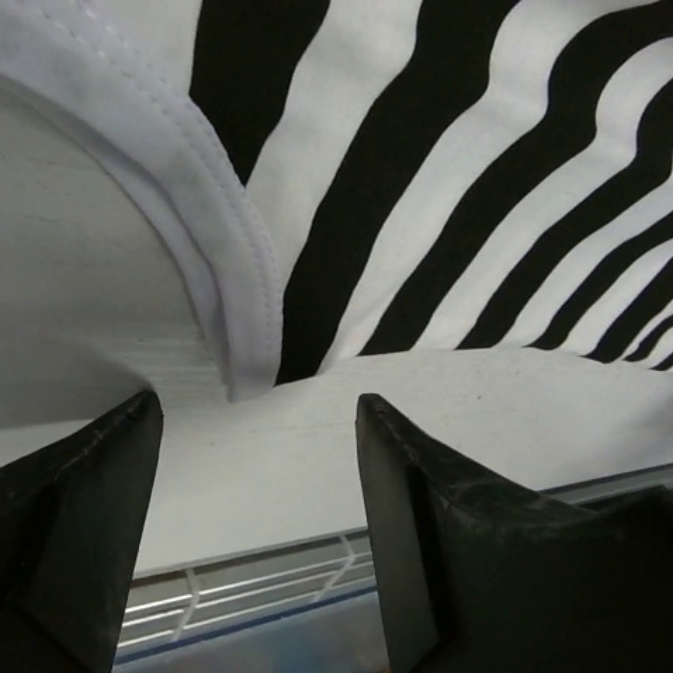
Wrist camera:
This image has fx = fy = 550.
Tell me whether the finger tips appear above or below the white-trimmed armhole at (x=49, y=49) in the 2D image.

The finger tips appear below the white-trimmed armhole at (x=49, y=49) in the 2D image.

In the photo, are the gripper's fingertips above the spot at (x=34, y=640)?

Yes.

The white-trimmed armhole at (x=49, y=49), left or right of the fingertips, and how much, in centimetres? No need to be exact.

The off-center distance of the white-trimmed armhole at (x=49, y=49) from the gripper centerline is 3 centimetres left.

